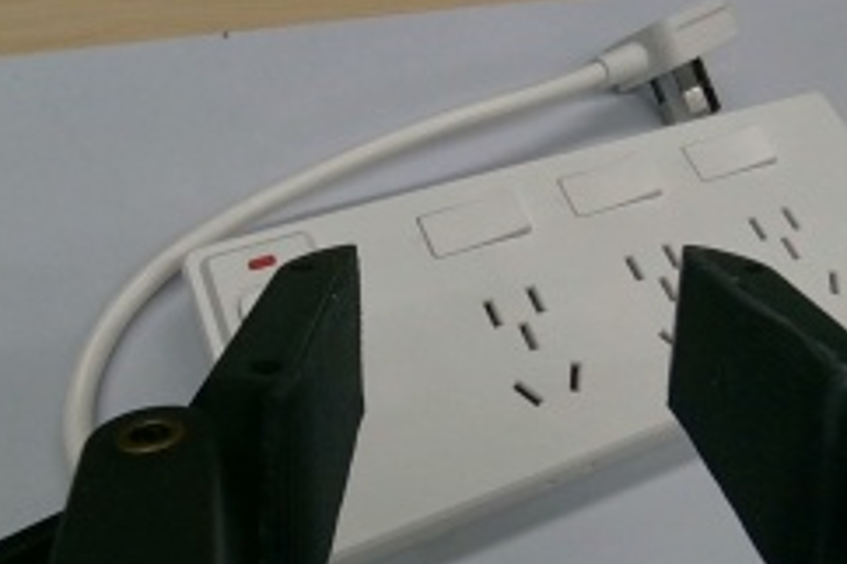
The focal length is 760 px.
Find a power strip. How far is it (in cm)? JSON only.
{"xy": [523, 257], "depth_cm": 20.7}
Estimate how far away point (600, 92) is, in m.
0.270
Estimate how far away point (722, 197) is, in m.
0.227
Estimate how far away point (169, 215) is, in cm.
22.4
